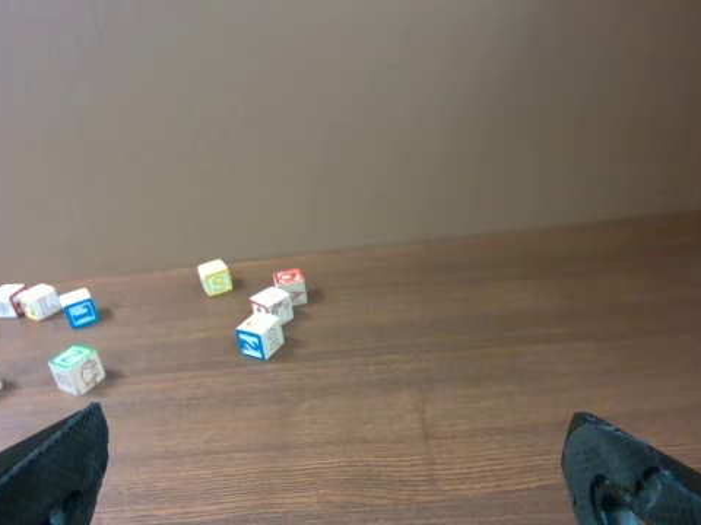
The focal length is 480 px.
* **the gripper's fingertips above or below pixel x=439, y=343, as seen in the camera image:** below
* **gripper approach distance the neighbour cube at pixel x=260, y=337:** 0.289 m
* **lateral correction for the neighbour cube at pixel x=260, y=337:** left
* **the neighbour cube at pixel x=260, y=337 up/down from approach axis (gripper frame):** down by 0.169 m
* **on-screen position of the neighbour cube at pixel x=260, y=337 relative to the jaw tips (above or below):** above
